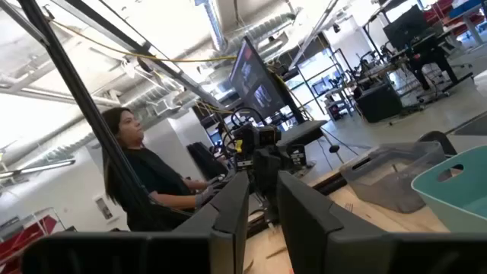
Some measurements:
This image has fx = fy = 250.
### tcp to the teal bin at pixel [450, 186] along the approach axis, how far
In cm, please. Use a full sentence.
In the gripper's forward direction, the gap from the tips to the teal bin at pixel [450, 186] measures 24.4 centimeters.

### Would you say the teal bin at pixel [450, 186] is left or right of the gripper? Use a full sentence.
The teal bin at pixel [450, 186] lies to the gripper's right.

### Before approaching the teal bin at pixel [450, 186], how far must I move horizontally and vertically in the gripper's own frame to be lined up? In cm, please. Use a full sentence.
The gripper should go 32.5 centimeters to the right and 15.4 centimeters down.

